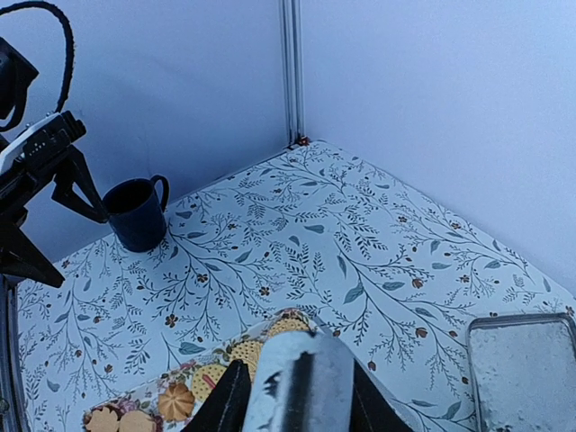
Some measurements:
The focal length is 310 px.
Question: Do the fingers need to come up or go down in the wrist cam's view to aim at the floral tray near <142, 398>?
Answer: down

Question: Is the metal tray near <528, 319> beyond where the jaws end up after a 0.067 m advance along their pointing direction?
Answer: yep

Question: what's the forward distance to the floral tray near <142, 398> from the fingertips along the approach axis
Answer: 0.097 m

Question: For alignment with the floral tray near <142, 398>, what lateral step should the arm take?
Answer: left: 0.162 m

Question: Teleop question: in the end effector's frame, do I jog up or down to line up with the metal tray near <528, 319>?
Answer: down

